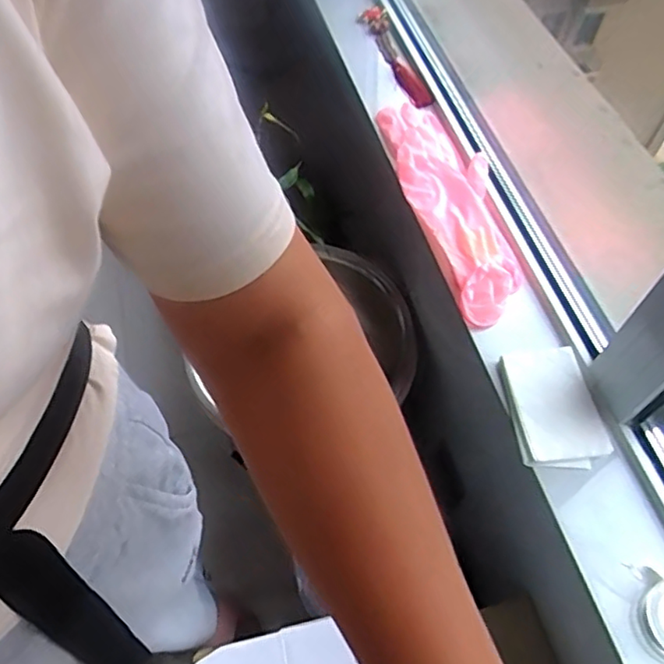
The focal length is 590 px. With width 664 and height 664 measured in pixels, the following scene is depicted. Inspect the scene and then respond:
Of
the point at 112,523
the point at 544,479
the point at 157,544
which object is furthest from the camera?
the point at 544,479

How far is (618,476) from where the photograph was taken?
62.9 cm

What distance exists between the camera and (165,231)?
0.232 metres

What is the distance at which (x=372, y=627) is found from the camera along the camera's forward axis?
9.72 inches

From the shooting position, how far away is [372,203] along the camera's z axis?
96.9cm

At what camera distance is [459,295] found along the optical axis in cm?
73.6

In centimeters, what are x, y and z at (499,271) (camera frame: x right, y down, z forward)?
(21.2, -7.6, 74.6)

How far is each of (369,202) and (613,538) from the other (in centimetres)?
61.2

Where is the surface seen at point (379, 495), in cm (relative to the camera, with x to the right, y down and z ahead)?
(2.0, 6.8, 24.8)

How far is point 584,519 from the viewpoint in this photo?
612mm

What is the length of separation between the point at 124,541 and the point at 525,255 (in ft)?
1.980

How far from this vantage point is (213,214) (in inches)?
9.33

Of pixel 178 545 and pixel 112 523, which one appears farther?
pixel 178 545

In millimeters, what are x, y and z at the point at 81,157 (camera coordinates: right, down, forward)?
(-80, -56, 190)

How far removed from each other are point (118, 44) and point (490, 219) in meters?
0.671

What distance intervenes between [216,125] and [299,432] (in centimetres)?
13.5

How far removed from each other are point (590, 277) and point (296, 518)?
2.009 ft

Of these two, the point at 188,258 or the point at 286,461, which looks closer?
the point at 188,258

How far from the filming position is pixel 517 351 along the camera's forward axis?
0.689m

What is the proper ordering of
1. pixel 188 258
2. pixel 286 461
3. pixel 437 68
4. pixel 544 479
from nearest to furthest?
pixel 188 258 < pixel 286 461 < pixel 544 479 < pixel 437 68

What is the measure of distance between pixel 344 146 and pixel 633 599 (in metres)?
0.797

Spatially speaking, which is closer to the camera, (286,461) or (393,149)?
(286,461)

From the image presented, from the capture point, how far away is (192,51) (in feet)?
0.743
